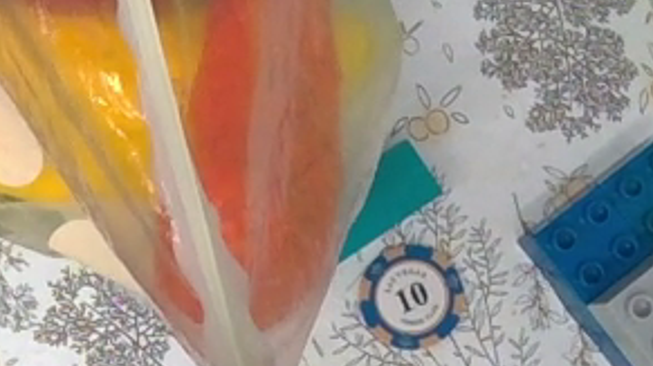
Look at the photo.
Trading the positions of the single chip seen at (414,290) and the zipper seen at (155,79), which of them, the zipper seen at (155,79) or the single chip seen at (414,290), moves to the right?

the zipper

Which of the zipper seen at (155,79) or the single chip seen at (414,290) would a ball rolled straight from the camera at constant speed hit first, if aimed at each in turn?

the zipper

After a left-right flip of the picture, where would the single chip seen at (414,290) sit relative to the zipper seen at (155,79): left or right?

left

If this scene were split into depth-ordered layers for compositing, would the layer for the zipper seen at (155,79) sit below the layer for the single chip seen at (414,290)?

no

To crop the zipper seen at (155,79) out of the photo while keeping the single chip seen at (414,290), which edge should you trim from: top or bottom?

top

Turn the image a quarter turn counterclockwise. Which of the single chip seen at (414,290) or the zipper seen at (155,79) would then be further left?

the zipper

